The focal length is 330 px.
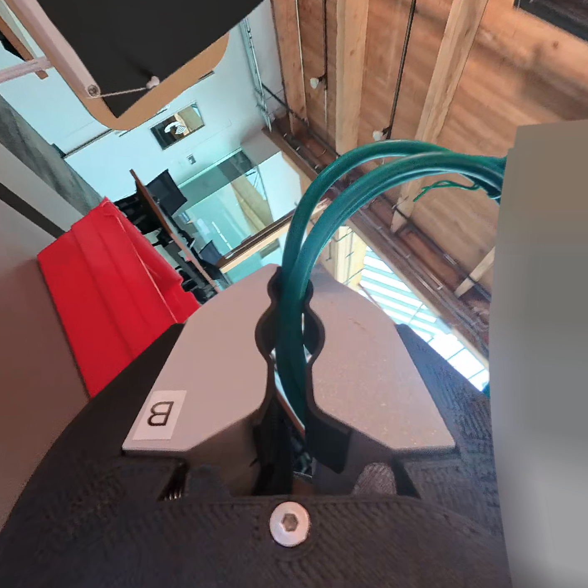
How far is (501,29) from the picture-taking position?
2387 mm

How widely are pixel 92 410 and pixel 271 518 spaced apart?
0.148 feet

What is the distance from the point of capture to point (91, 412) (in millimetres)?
70

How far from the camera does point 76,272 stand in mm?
355

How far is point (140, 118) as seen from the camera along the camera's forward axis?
0.455 metres

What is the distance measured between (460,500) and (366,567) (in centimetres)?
2.1

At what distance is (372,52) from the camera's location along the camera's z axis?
11.589 feet

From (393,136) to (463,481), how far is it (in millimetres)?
4526

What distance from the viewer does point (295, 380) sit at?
0.112 m

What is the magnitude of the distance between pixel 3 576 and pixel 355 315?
0.085 meters

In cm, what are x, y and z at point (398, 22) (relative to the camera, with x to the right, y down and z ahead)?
(94.8, -248.2, 306.6)

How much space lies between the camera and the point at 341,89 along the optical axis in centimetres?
387.2

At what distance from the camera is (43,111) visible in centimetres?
393.5

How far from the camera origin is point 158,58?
1.391ft

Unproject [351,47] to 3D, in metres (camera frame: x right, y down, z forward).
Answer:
(0.595, -2.548, 3.464)

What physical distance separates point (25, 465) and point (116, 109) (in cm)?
40.5

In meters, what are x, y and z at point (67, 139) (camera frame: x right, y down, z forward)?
(-2.913, -1.980, 4.292)
